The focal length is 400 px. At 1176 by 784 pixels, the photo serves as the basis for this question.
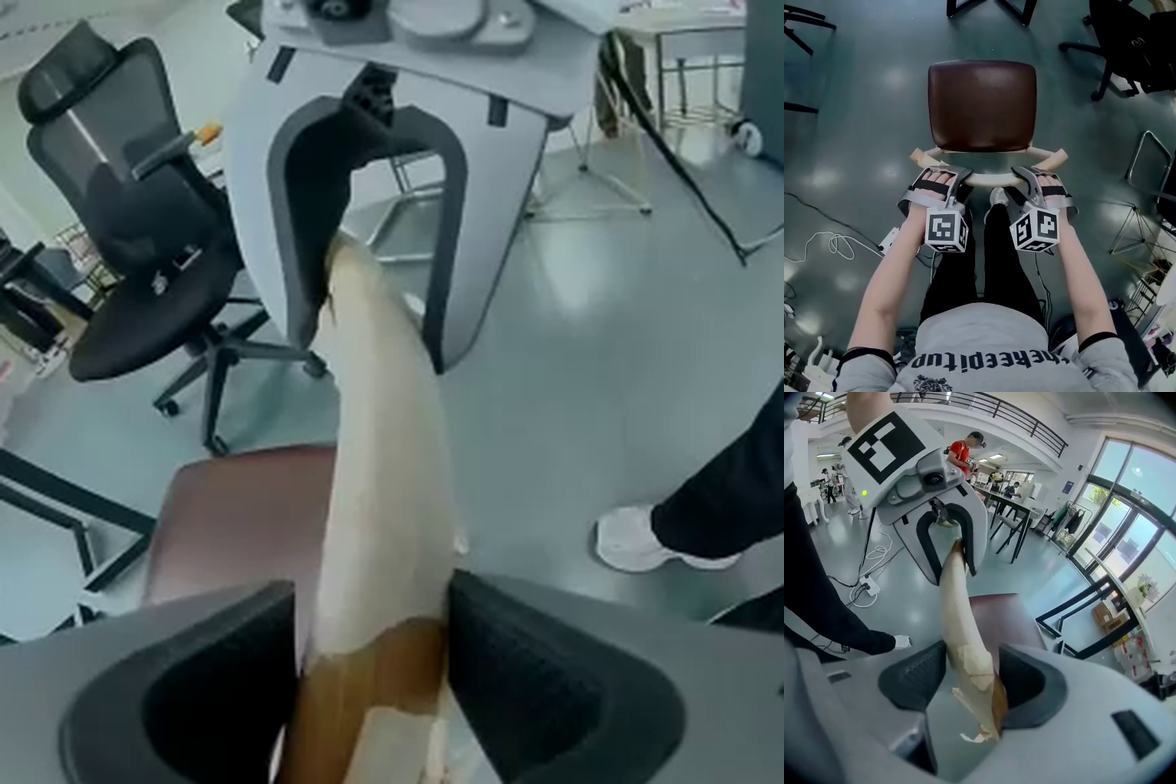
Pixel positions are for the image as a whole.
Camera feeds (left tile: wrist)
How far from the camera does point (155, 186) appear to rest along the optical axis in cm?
95.3

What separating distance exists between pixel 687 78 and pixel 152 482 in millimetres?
2898

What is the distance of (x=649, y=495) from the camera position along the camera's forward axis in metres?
0.666

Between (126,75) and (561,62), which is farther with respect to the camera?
(126,75)

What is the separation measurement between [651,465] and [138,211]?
1432mm

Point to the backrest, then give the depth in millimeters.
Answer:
[381, 471], 98 millimeters

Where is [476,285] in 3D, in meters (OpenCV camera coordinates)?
(0.028, -0.035, 0.129)

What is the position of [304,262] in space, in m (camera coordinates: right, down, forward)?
(-0.032, -0.048, 0.142)

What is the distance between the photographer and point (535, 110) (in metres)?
0.104

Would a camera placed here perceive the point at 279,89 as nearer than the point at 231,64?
Yes

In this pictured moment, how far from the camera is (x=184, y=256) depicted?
1.001 meters

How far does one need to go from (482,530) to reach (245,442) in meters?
0.710

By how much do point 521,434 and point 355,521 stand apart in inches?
31.83

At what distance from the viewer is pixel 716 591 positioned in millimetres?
529

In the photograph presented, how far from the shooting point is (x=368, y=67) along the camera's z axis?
109 mm

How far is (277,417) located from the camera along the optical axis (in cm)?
112.0

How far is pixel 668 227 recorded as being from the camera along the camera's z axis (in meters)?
1.064
